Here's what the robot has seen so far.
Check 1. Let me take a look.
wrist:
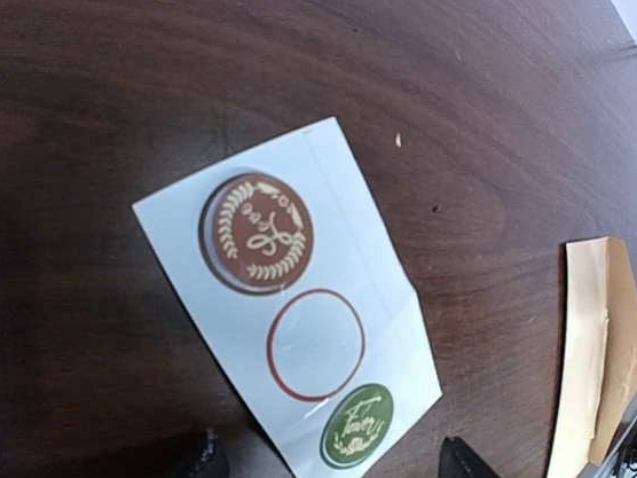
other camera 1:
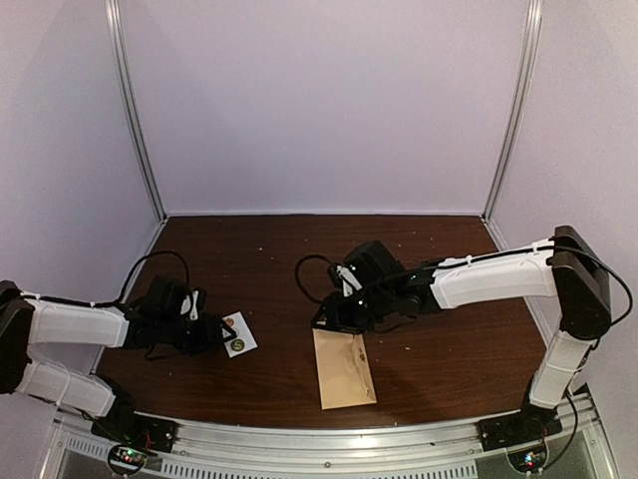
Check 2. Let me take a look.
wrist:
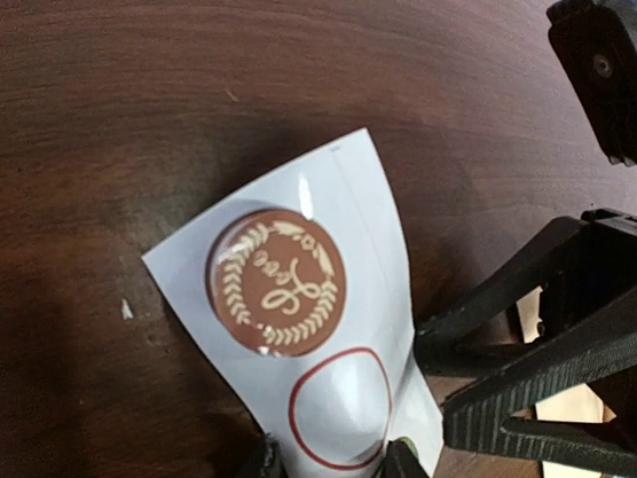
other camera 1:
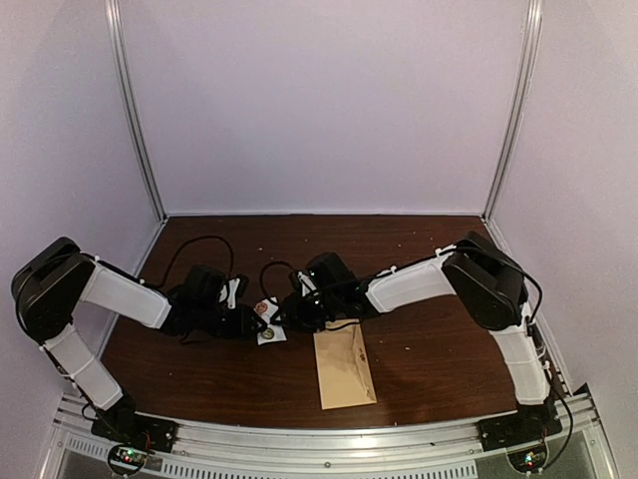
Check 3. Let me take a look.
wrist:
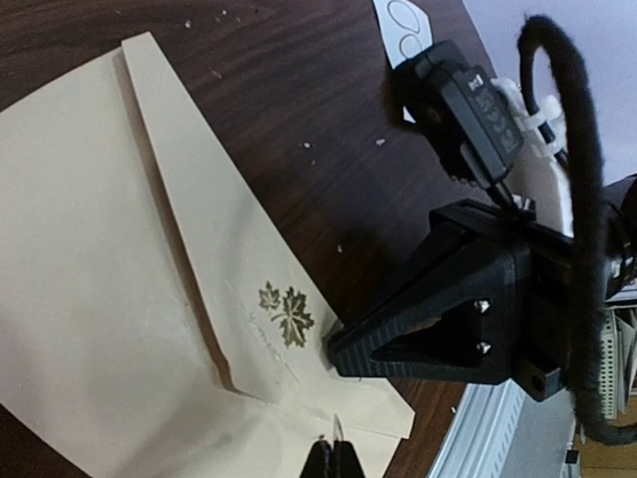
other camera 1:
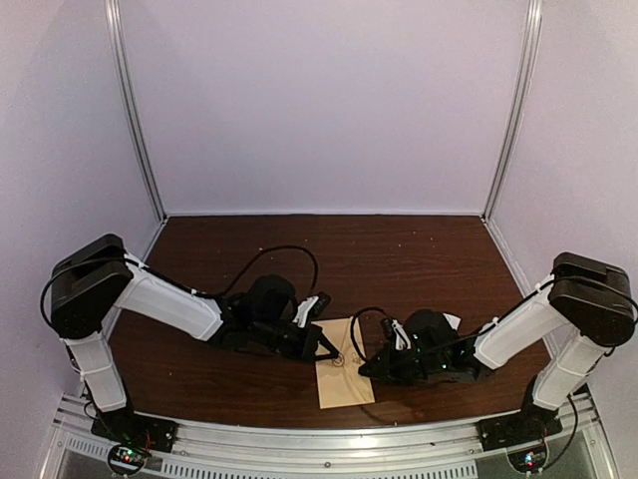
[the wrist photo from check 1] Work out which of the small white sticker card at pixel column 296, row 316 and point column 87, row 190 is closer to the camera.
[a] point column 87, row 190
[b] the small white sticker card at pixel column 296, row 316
a
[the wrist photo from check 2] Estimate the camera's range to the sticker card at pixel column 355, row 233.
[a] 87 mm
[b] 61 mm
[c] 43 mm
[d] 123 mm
a
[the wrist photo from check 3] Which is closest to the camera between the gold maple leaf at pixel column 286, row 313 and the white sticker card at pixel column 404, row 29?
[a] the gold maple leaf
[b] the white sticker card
a
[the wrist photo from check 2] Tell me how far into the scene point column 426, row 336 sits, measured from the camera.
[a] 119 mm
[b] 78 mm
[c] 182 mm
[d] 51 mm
a
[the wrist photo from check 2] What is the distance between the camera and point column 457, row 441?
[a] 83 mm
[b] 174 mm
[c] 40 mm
a
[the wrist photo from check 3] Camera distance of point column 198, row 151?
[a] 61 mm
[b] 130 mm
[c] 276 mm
b
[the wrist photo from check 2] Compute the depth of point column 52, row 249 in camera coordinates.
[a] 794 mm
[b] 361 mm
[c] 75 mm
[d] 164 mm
c
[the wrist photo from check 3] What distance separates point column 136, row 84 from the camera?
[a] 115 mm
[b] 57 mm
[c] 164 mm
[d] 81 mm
a
